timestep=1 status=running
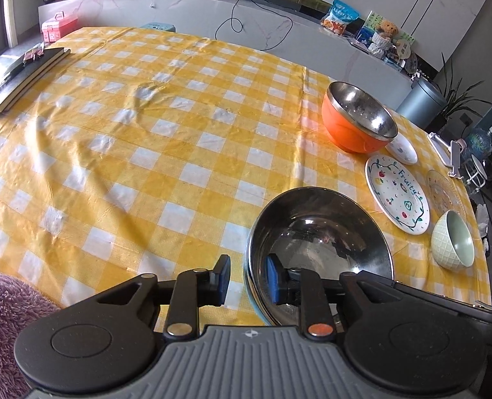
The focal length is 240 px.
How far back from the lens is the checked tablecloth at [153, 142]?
10.7 inches
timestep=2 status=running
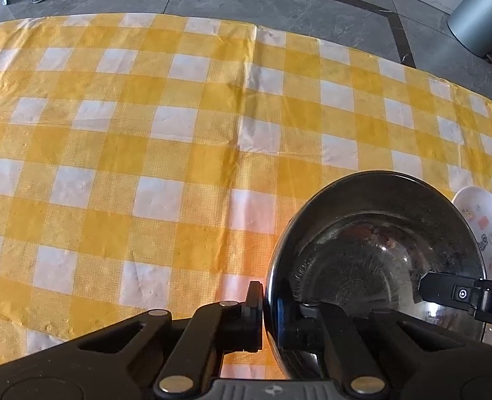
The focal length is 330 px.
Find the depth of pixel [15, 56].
9.1 inches
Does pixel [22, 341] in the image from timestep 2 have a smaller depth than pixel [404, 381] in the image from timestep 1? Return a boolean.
false
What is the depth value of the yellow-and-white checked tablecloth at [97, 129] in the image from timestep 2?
8.6 inches
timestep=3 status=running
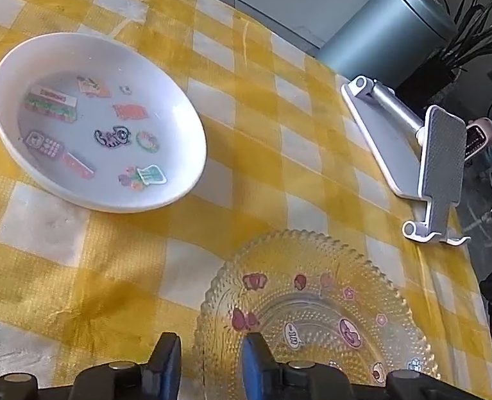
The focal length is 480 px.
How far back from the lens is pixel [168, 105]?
9.0 inches
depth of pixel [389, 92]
15.2 inches
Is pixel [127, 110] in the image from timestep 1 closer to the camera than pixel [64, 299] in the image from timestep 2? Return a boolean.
false
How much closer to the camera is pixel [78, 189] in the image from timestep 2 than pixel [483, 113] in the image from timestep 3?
74.7 inches
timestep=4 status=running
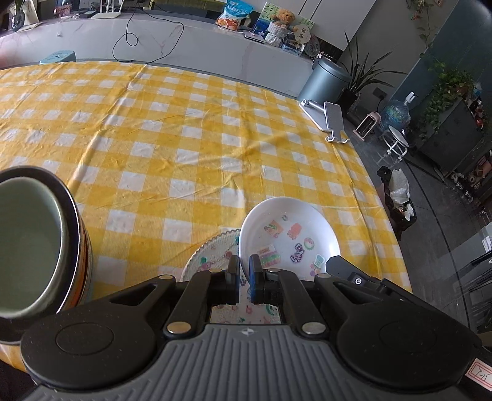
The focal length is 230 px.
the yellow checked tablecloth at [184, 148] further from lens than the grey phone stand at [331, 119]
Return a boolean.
false
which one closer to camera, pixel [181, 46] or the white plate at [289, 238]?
the white plate at [289, 238]
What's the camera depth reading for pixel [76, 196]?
8.4 inches
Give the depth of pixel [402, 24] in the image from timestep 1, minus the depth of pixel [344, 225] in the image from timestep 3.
31.6 inches
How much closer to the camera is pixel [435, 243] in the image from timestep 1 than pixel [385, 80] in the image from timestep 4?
56.1 inches
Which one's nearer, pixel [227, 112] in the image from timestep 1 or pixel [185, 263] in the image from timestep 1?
pixel [185, 263] in the image from timestep 1
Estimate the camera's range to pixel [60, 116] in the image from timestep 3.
7.6 inches
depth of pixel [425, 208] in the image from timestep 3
14.2 inches
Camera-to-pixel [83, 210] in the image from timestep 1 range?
8.0 inches
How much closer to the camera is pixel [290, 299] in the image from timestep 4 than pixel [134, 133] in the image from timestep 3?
5.4 inches
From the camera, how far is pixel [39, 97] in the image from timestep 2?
8.7 inches
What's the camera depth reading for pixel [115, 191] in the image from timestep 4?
9.4 inches
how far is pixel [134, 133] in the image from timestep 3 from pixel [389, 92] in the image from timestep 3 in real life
9.9 inches
